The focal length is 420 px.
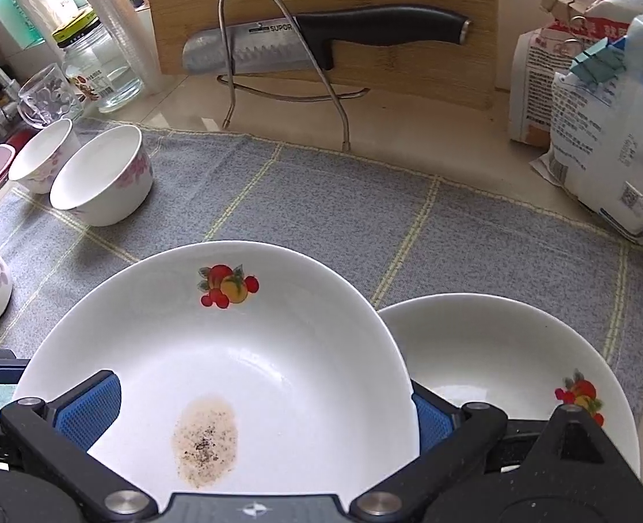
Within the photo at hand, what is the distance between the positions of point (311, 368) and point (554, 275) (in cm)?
17.6

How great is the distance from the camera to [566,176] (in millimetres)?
256

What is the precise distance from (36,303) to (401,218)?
13.42 inches

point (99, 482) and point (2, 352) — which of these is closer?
point (99, 482)

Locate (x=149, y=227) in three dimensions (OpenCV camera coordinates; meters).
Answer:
(-0.151, -0.031, 0.357)

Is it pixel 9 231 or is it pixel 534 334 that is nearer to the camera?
pixel 534 334

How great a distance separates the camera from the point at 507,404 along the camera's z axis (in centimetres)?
20.0

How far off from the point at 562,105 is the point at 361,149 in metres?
0.17

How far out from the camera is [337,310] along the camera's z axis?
14.0 centimetres

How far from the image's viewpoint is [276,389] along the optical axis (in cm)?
14.9

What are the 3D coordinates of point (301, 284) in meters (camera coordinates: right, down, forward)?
(-0.007, 0.008, 0.150)

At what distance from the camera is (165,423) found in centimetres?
15.1

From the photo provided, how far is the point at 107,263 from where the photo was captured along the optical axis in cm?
34.9

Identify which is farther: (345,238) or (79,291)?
(79,291)

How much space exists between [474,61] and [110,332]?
0.858ft

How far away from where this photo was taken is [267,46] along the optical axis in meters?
0.32

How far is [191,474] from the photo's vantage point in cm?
13.8
